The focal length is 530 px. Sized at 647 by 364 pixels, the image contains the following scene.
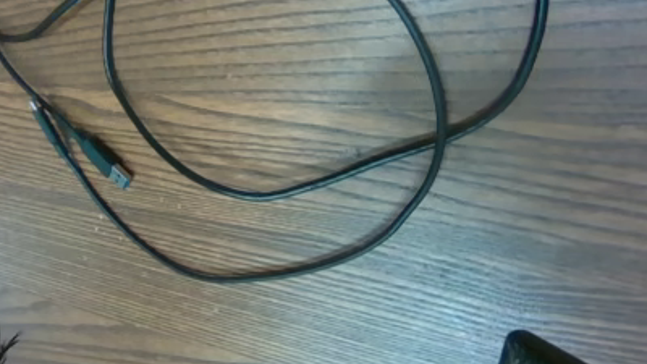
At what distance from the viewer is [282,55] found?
0.26 metres

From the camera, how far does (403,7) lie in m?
0.24

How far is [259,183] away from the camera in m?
0.29

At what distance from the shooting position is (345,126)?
266mm

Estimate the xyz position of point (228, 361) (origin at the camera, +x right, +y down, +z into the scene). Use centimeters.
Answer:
(-6.1, 11.5, 33.6)

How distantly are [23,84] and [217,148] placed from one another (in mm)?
141

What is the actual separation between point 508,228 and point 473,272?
0.03m

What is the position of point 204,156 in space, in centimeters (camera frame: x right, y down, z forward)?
(-6.9, -1.5, 29.6)

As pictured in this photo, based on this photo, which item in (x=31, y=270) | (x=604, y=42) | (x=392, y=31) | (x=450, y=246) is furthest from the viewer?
(x=31, y=270)

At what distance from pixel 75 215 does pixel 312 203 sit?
17.5 cm

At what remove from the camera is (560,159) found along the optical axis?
0.790ft

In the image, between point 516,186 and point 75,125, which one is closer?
point 516,186

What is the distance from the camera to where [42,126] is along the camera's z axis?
312 millimetres

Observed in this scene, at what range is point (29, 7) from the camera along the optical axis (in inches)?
11.96

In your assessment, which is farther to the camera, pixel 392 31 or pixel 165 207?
pixel 165 207

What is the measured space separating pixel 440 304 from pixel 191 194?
15.1 cm

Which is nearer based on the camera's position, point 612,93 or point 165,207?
point 612,93

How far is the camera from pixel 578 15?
222mm

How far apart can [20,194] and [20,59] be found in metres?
0.10

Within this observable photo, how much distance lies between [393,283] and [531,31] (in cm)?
13.8

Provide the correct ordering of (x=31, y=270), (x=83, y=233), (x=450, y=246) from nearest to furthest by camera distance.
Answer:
1. (x=450, y=246)
2. (x=83, y=233)
3. (x=31, y=270)

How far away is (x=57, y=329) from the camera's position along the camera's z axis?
38.3cm

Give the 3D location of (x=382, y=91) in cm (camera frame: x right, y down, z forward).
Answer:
(2.7, -4.3, 25.5)
